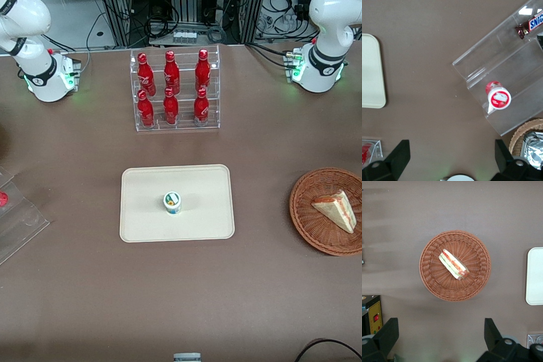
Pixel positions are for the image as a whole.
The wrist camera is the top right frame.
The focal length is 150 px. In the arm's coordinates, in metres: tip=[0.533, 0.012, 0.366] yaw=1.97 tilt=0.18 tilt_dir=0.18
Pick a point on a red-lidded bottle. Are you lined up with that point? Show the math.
Red-lidded bottle: at (499, 98)
Going straight down, the gripper lands at: (463, 74)
Error right in the picture ≈ 0.090 m
Error up in the picture ≈ -0.029 m
Picture right, in the arm's axes = (cos(yaw), sin(yaw)) = (cos(1.97), sin(1.97)) = (-0.389, 0.921)
Picture up, in the arm's axes = (-sin(yaw), cos(yaw)) = (-0.921, -0.389)
Move = error right × picture right + error up × picture up = 0.090 × (-0.389, 0.921) + (-0.029) × (-0.921, -0.389) = (-0.008, 0.094) m
Goal = tip + move = (0.533, 0.012) + (-0.008, 0.094) = (0.525, 0.106) m
Length of the move = √((-0.008)² + 0.094²) = 0.094 m
Lined up (within 0.02 m)? 0.094 ≥ 0.02, so no
